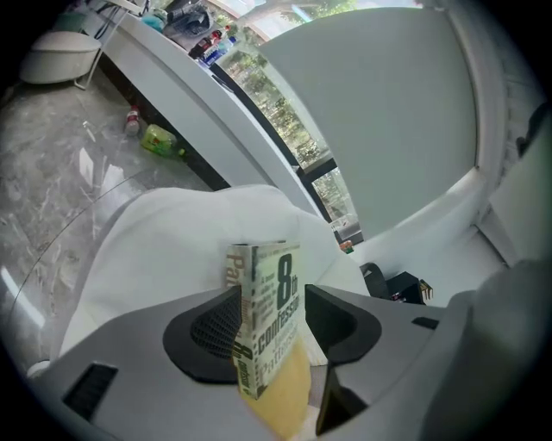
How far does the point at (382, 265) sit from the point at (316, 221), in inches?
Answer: The vector from the point at (316, 221) to the point at (382, 265) has a length of 50.4 inches.
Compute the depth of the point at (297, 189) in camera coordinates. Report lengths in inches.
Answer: From the look of it, the point at (297, 189) is 25.2 inches from the camera.
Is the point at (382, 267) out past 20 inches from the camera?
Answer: yes
